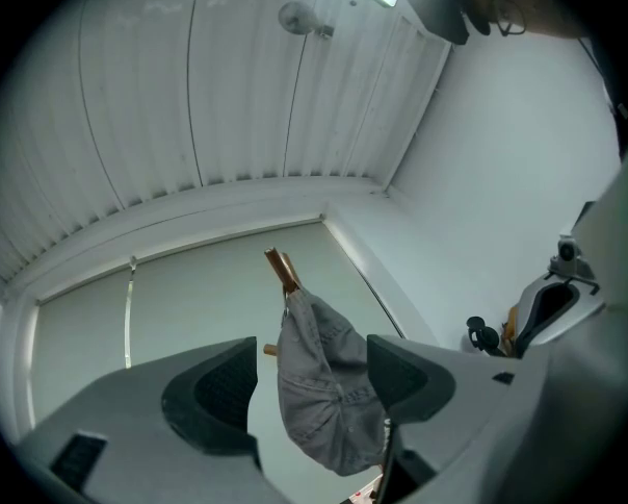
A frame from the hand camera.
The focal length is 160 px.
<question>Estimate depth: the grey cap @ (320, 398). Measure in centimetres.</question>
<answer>10.5 cm</answer>
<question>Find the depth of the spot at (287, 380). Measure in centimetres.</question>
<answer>11.9 cm</answer>
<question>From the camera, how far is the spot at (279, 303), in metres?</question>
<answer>0.948 m</answer>
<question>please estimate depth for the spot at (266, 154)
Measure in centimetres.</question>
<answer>116.8 cm</answer>
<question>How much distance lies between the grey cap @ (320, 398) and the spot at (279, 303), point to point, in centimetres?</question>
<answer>89.4 cm</answer>
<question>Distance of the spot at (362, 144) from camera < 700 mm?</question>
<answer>nope</answer>
